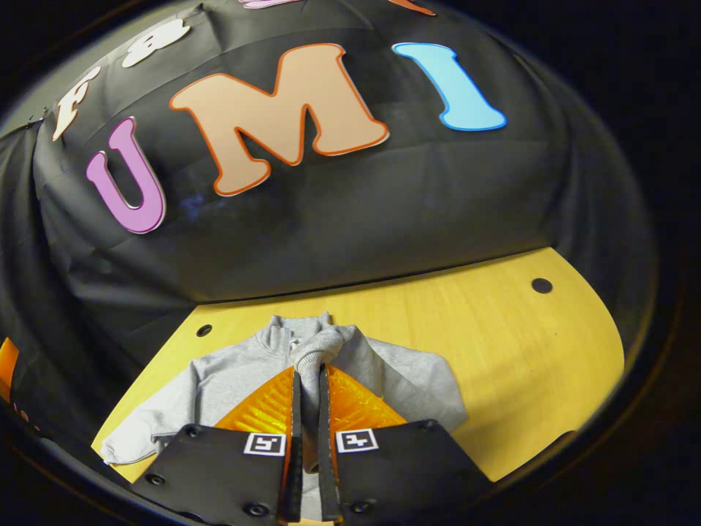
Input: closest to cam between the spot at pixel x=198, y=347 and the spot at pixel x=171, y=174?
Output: The spot at pixel x=171, y=174 is closer.
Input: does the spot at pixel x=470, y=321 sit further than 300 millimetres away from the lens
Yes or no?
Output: Yes.
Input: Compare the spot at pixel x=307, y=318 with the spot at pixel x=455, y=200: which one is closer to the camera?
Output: The nearer one is the spot at pixel x=455, y=200.
